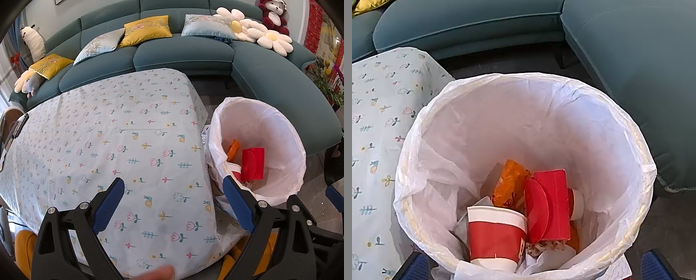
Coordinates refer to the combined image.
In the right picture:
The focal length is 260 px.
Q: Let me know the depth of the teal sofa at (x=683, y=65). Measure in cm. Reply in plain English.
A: The teal sofa at (x=683, y=65) lies at roughly 48.2 cm from the camera.
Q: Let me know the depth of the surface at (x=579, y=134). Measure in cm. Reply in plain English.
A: The surface at (x=579, y=134) lies at roughly 34.7 cm from the camera.
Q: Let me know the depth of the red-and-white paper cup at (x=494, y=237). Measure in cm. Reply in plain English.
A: The red-and-white paper cup at (x=494, y=237) lies at roughly 31.2 cm from the camera.
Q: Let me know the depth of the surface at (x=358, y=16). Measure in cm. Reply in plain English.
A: The surface at (x=358, y=16) lies at roughly 85.4 cm from the camera.
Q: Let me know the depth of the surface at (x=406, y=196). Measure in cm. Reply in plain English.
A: The surface at (x=406, y=196) lies at roughly 21.1 cm from the camera.
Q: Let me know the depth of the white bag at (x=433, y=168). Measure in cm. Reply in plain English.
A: The white bag at (x=433, y=168) lies at roughly 27.5 cm from the camera.
